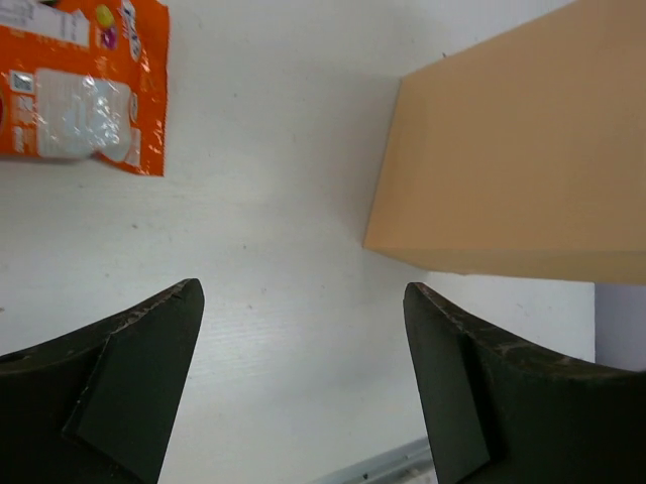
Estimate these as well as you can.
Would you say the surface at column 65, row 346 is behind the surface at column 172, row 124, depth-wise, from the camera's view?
No
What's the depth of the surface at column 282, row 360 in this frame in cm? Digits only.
38.6
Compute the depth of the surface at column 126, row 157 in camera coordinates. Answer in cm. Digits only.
30.1
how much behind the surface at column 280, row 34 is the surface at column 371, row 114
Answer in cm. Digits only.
5.9
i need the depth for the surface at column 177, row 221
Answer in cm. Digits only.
33.3
